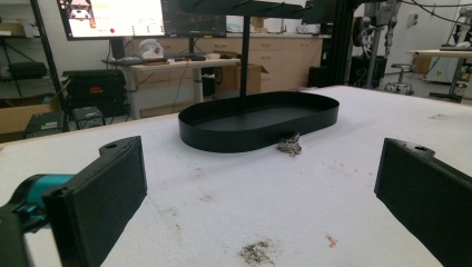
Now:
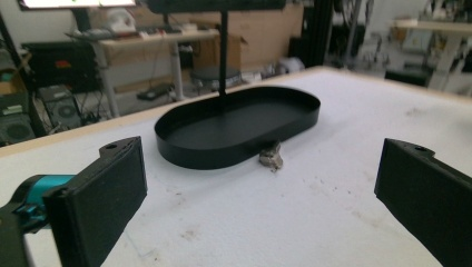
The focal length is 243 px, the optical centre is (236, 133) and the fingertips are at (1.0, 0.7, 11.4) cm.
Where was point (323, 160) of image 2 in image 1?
[342, 149]
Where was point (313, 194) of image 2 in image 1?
[332, 173]
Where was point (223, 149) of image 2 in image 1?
[242, 132]
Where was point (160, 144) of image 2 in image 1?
[183, 129]
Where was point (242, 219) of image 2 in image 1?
[259, 189]
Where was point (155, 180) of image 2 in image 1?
[176, 159]
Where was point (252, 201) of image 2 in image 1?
[270, 177]
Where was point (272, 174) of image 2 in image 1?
[290, 158]
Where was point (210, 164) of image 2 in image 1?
[230, 148]
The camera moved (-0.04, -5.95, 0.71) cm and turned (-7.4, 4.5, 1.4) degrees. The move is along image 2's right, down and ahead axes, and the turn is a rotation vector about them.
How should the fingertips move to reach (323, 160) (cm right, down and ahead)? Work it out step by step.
Match in image 1: (342, 149)
Lens distortion: small
Corrected for the turn = (342, 149) rotated by (7.4, -4.5, -1.4) degrees = (320, 115)
Shift in y = 115 - 160 = -45 px
Pixels from centre = 115 - 133 = -18 px
Depth = (focal length * move down - pixels from centre * move ahead) / shift = (243 * (-5.95) - (-18) * 0.71) / (-45) = (-1445.85 - (-12.78)) / (-45) = -1433.07 / (-45) = 31.8 cm
Right of the camera = (x - centre x) * depth / focal length = (323 - 236) * 31.8 / 243 = 11.4 cm
Down from the camera = (y - centre y) * depth / focal length = (160 - 133) * 31.8 / 243 = 3.5 cm
From the fingertips = (right, down, depth) - fingertips = (11.4, 3.5, 31.8) - (1.0, 0.7, 11.4) = (10.4, 2.8, 20.4) cm
Between the fingers? no
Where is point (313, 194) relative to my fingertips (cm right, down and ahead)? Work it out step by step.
Match in image 1: (332, 173)
Lens distortion: small
Corrected for the turn = (332, 173) rotated by (7.4, -4.5, -1.4) degrees = (310, 139)
Shift in y = 139 - 194 = -55 px
Pixels from centre = 139 - 133 = 6 px
Depth = (focal length * move down - pixels from centre * move ahead) / shift = (243 * (-5.95) - 6 * 0.71) / (-55) = (-1445.85 - 4.26) / (-55) = -1450.11 / (-55) = 26.4 cm
Right of the camera = (x - centre x) * depth / focal length = (313 - 236) * 26.4 / 243 = 8.4 cm
Down from the camera = (y - centre y) * depth / focal length = (194 - 133) * 26.4 / 243 = 6.6 cm
From the fingertips = (right, down, depth) - fingertips = (8.4, 6.6, 26.4) - (1.0, 0.7, 11.4) = (7.4, 5.9, 15.0) cm
Between the fingers? no
